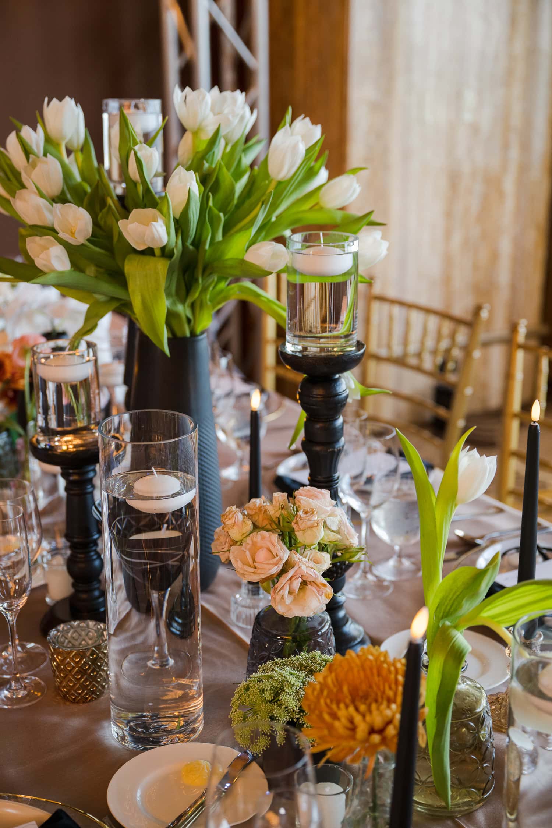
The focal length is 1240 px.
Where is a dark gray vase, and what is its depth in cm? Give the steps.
Pixel: (190, 400)
Opposite edges: (138, 330), (210, 584)
Size in pixels = sqrt((210 - 138)^2 + (584 - 330)^2) = 264 px
True size ≈ 29.6 cm
Distance = focal length * true size / size in pixels = 1240 * 29.6 / 264 = 139.0 cm
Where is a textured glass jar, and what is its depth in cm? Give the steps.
Pixel: (462, 756)
Opposite edges: (445, 816), (480, 685)
Size in pixels = sqrt((480 - 445)^2 + (816 - 685)^2) = 136 px
True size ≈ 11.8 cm
Distance = focal length * true size / size in pixels = 1240 * 11.8 / 136 = 107.6 cm
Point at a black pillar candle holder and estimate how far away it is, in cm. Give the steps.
Pixel: (327, 456)
Opposite edges: (319, 354), (344, 653)
Size in pixels = sqrt((344 - 319)^2 + (653 - 354)^2) = 300 px
True size ≈ 29.8 cm
Distance = focal length * true size / size in pixels = 1240 * 29.8 / 300 = 123.2 cm
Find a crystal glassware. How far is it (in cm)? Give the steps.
Pixel: (151, 576)
Opposite edges: (148, 410), (155, 745)
Size in pixels = sqrt((155 - 148)^2 + (745 - 410)^2) = 335 px
True size ≈ 31.2 cm
Distance = focal length * true size / size in pixels = 1240 * 31.2 / 335 = 115.5 cm
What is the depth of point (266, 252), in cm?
128.0
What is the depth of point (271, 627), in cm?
113.1
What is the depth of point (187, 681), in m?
1.163
